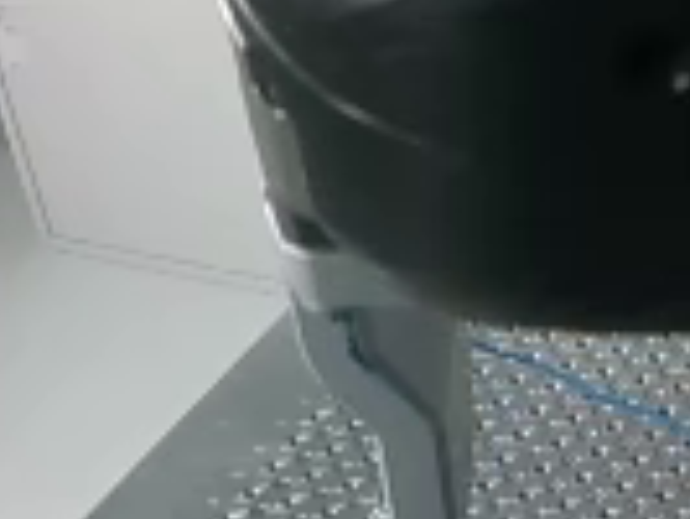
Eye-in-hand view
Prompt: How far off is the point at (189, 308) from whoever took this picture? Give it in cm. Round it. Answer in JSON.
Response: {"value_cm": 219}

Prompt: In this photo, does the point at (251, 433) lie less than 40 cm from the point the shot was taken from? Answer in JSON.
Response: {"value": false}

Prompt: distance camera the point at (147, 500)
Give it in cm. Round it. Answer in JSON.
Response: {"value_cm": 74}

